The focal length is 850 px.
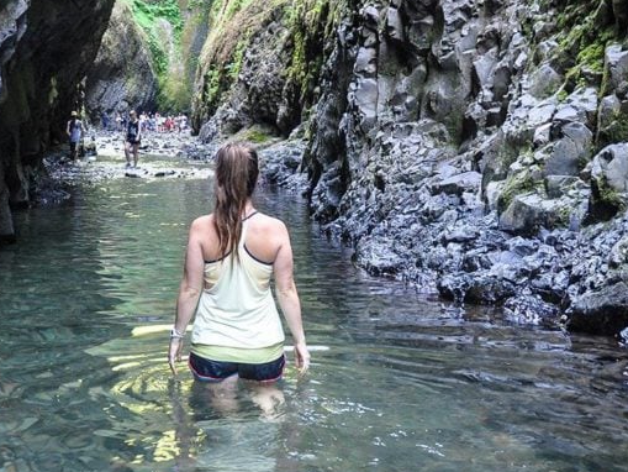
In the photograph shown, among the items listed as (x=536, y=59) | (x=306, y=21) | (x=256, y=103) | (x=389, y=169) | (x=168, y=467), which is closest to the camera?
(x=168, y=467)

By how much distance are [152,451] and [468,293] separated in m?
5.77

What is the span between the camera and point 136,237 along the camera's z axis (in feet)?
48.6

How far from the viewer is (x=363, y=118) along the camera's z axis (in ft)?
54.5

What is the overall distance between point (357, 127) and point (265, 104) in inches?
612

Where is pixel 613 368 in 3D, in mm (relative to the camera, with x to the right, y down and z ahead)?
(2391, 1054, 7009)

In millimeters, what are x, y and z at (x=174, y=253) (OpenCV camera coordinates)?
(-2210, 280, 13278)

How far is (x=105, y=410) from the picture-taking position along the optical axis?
224 inches

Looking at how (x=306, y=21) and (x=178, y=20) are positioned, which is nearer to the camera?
(x=306, y=21)

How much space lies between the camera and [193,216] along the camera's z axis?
17.7 meters

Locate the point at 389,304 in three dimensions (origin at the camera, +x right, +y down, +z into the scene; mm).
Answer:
(857, 782, 9863)

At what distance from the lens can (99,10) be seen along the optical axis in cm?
1900

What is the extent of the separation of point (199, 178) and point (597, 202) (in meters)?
19.1

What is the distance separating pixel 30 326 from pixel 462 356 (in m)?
4.19

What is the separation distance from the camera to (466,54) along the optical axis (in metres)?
14.6

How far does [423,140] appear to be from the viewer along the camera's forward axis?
1504 cm

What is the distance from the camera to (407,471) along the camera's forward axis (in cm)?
482

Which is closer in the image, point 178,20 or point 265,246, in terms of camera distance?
point 265,246

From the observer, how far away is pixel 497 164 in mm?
12111

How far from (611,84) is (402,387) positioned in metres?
5.62

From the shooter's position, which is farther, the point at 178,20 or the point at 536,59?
the point at 178,20

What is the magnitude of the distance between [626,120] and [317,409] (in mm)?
5993

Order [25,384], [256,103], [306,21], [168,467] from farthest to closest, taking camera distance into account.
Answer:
[256,103] > [306,21] > [25,384] > [168,467]
